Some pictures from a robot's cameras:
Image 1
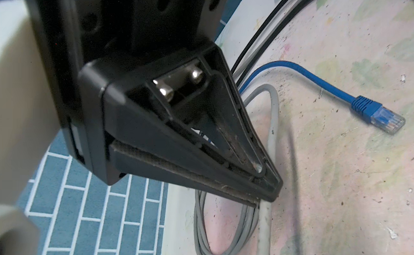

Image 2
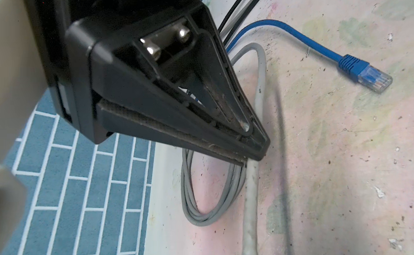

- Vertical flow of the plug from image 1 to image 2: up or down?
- Up
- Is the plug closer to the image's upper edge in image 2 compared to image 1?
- Yes
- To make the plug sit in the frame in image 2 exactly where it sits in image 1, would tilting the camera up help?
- Yes
